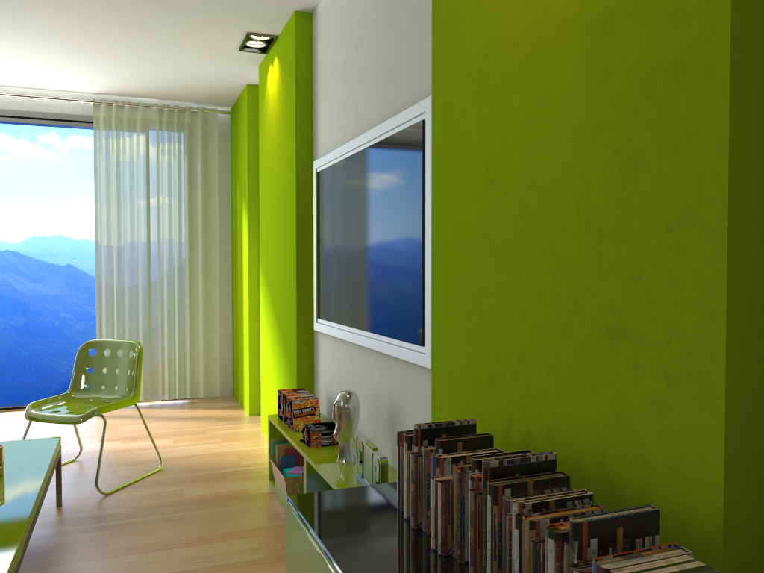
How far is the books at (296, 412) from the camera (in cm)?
345.3
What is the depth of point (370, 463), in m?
2.400
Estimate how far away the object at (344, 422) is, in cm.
278.1
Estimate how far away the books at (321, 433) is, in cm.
307.3
